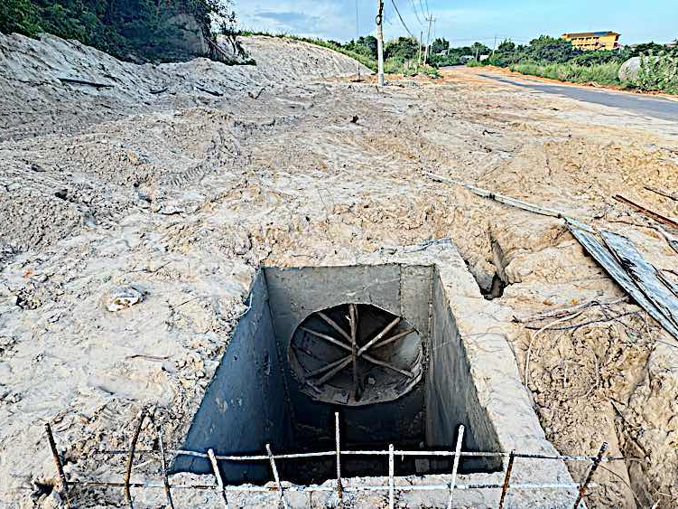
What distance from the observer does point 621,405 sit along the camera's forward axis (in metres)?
3.40

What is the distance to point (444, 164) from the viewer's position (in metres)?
9.63

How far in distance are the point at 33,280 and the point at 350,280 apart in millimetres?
3719

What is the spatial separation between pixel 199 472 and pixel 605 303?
13.9 ft

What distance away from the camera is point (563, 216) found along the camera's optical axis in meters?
6.52

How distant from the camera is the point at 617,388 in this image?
3.51 metres

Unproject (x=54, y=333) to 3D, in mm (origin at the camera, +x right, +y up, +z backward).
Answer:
(-2718, -756, -4271)

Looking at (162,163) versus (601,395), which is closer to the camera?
(601,395)

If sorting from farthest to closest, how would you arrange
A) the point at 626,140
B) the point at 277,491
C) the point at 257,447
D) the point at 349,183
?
the point at 626,140, the point at 349,183, the point at 257,447, the point at 277,491

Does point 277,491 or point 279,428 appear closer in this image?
point 277,491

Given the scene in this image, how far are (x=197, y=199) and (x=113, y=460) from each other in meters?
4.98

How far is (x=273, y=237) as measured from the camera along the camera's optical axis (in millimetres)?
6217

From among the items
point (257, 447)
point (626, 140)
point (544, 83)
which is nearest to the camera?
point (257, 447)

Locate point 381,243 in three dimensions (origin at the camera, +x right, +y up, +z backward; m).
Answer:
(0.65, 0.16, -6.20)

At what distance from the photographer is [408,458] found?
279 inches

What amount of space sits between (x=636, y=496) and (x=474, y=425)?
4.40ft

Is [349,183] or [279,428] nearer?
[279,428]

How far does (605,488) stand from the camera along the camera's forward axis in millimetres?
3032

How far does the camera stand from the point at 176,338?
13.8 ft

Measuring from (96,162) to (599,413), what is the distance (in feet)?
27.1

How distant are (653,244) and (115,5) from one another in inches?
799

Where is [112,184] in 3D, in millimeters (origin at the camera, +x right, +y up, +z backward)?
(-3741, 1161, -7304)

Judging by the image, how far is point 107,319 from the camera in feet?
14.6
